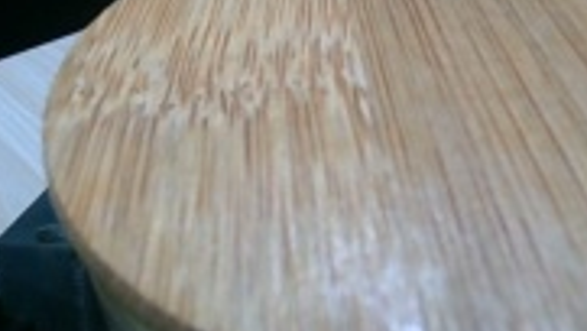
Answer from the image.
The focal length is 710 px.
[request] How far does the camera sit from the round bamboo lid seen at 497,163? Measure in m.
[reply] 0.065
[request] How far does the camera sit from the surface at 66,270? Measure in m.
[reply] 0.083
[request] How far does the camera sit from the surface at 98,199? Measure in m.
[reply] 0.065
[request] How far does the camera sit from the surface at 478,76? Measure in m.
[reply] 0.077
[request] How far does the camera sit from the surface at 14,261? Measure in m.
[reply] 0.085
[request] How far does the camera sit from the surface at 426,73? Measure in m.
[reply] 0.079
